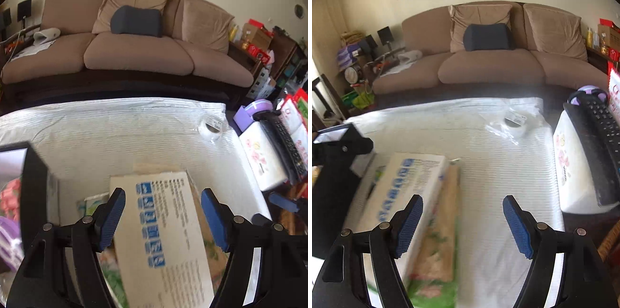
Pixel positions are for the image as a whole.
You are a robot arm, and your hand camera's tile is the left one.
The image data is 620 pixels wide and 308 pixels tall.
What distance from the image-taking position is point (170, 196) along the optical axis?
21.7cm

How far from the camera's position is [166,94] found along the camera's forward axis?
0.86m

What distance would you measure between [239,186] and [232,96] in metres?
1.02

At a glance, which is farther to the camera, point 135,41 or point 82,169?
point 135,41

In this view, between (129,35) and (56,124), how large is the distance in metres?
0.84

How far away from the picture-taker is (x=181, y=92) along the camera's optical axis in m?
0.88

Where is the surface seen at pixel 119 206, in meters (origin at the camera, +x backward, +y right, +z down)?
(-0.106, -0.027, 0.040)

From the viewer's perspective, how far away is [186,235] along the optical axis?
0.19 m

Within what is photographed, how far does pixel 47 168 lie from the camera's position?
0.594 ft

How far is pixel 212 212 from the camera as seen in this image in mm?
88

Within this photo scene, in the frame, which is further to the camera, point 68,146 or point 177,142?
point 177,142

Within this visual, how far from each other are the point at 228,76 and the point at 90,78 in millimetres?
905

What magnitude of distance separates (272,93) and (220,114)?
6.715 feet

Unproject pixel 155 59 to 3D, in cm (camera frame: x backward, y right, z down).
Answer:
(-66.6, 0.3, -50.6)

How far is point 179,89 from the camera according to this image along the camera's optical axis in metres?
0.85

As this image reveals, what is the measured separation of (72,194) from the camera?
0.22 m

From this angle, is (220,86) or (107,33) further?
(220,86)
